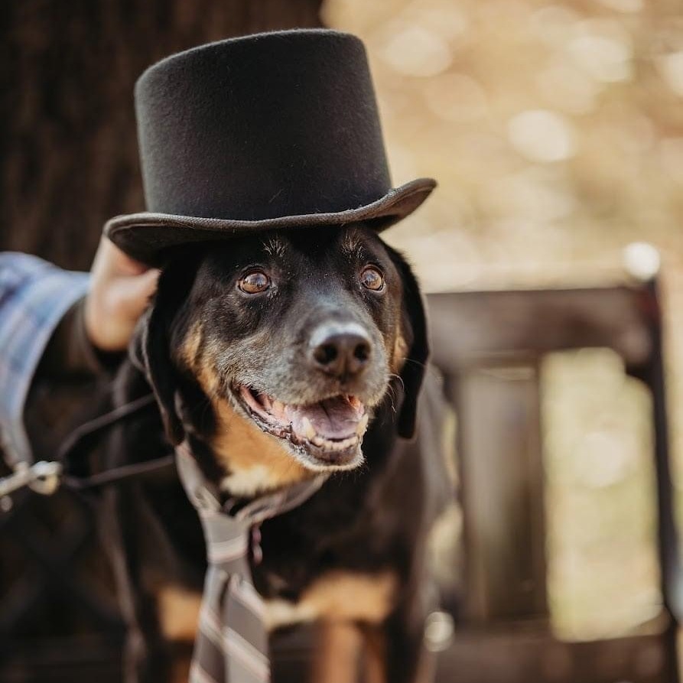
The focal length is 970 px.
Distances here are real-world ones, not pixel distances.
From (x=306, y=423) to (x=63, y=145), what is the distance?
6.98ft

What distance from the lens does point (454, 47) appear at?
30.8ft

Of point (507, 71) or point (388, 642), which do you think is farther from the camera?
point (507, 71)

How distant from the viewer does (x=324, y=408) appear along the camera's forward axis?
216 cm

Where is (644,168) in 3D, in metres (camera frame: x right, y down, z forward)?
(2.88, -1.64, 9.27)

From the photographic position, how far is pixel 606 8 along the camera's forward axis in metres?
8.84

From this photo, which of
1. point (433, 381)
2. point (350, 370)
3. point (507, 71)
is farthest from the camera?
point (507, 71)

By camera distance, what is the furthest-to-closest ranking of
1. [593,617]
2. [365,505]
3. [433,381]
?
[593,617] > [433,381] > [365,505]

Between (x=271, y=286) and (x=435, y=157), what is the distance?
306 inches

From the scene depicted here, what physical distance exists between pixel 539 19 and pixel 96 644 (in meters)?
7.36

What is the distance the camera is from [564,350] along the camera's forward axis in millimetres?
3562

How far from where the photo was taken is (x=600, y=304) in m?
3.55

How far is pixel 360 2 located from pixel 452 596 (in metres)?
6.91

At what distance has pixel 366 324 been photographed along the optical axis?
206 cm

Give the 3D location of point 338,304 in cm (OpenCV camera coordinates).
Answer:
(-1, -8, 202)

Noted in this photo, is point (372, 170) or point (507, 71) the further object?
point (507, 71)

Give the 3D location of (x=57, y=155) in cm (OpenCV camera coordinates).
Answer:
(-109, -71, 374)

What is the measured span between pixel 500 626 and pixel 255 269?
2.02m

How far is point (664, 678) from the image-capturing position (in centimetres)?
364

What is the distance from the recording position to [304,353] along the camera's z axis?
201 cm

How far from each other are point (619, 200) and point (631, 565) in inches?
156

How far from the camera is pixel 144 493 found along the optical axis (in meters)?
2.55

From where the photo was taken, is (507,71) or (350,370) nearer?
(350,370)
